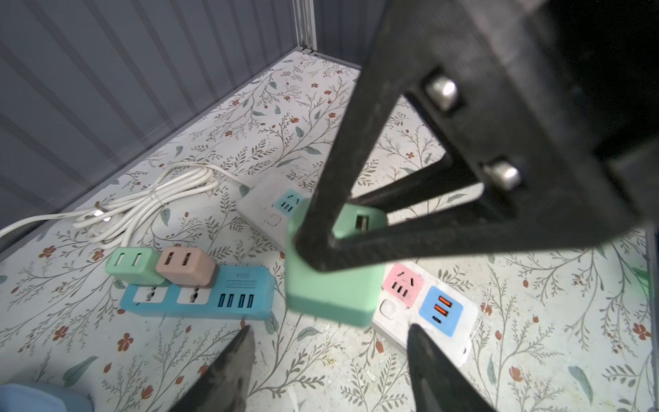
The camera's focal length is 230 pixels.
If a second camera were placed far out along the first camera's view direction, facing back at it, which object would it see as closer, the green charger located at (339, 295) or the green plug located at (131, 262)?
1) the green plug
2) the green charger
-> 1)
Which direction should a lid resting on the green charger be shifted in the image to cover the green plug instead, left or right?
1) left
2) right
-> 1)
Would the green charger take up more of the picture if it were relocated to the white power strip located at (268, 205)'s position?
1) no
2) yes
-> 1)
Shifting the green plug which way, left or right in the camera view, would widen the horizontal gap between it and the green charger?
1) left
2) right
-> 1)
